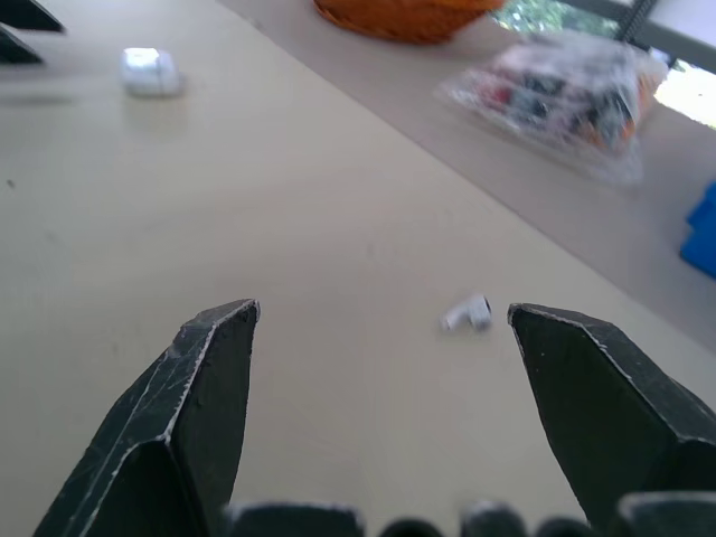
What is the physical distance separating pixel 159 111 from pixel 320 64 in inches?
6.89

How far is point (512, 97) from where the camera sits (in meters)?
0.395

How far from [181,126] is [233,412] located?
0.924ft

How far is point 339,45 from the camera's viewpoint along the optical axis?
46.6cm

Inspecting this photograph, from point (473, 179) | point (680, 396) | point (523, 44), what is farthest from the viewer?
point (523, 44)

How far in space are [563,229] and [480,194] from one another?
0.207ft

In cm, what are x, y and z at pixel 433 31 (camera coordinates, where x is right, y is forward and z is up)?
(8.3, 49.4, 27.1)

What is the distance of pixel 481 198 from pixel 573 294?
9.5cm

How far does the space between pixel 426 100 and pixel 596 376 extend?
0.389 metres

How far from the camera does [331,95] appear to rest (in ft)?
1.263

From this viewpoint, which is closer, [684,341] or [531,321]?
[531,321]

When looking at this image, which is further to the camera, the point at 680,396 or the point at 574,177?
the point at 574,177

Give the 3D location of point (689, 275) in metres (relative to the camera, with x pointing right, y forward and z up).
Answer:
(0.226, 0.297, -0.004)

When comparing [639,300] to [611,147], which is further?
[611,147]

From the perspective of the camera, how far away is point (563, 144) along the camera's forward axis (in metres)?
0.368

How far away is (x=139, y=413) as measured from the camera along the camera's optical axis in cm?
6.0

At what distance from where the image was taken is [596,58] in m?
0.414

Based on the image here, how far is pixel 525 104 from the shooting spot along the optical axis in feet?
1.279

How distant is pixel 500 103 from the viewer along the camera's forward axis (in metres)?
0.393

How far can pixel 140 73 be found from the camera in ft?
1.072

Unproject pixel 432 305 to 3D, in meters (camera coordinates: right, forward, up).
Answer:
(0.038, 0.233, -0.019)

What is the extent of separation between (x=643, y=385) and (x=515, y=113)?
370 mm

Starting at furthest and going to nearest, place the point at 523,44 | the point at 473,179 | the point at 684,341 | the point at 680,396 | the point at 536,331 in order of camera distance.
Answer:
the point at 523,44
the point at 473,179
the point at 684,341
the point at 536,331
the point at 680,396
